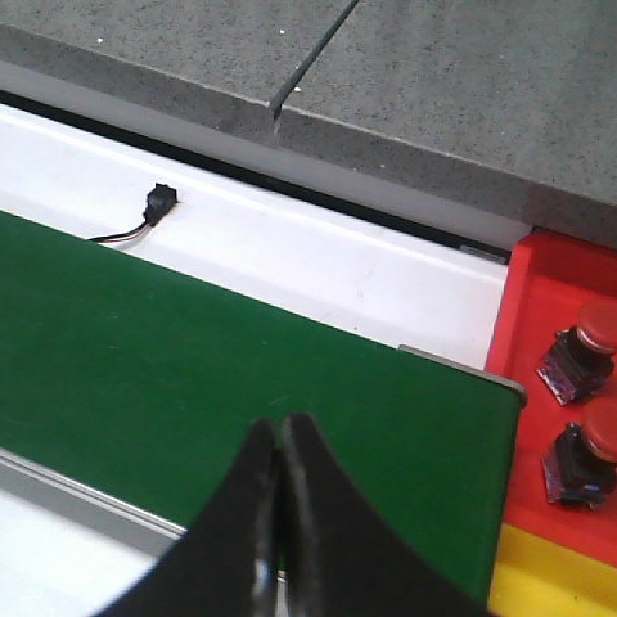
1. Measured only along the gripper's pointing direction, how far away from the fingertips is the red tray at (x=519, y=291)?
About 345 millimetres
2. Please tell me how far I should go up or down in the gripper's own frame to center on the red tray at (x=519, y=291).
Down by 92 millimetres
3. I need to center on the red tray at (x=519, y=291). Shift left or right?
Right
